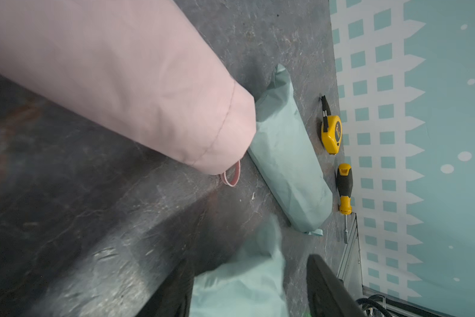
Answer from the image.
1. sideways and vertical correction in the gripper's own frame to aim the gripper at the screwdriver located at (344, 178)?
right 205 mm, then down 145 mm
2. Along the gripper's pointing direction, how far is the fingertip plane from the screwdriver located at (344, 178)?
301 mm
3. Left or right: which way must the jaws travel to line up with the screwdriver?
right
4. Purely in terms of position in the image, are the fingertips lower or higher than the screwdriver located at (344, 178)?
lower
